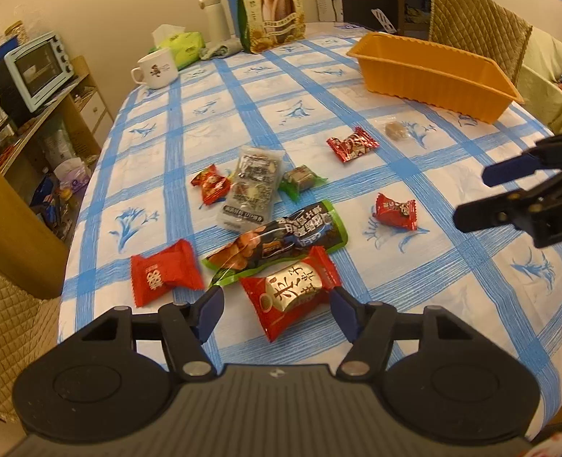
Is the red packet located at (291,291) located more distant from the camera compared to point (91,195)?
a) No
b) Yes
a) No

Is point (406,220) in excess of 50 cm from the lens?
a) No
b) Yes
a) No

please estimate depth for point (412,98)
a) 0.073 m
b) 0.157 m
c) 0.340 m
c) 0.340 m

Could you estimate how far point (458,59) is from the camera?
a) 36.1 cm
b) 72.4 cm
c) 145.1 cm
a) 36.1 cm

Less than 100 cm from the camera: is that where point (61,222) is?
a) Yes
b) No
a) Yes

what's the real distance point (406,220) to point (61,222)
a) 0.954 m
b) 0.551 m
a) 0.954 m

